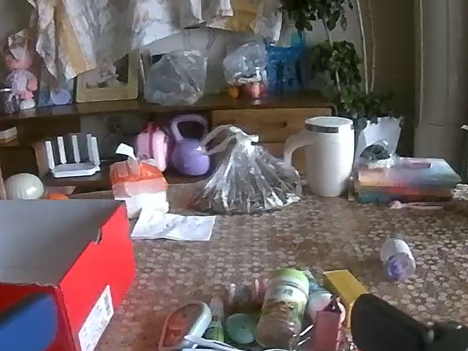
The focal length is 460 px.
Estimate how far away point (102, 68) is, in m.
2.152
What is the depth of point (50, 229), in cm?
58.4
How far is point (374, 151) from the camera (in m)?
0.812
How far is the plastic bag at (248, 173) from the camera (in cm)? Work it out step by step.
Real size ≈ 15.5 cm
Opposite edges: (214, 168), (301, 183)
Size in pixels = √((301 - 214)² + (183 - 168)²) = 88 px
Distance from the camera = focal length · real size / size in pixels = 460 · 15.5 / 88 = 81.0 cm
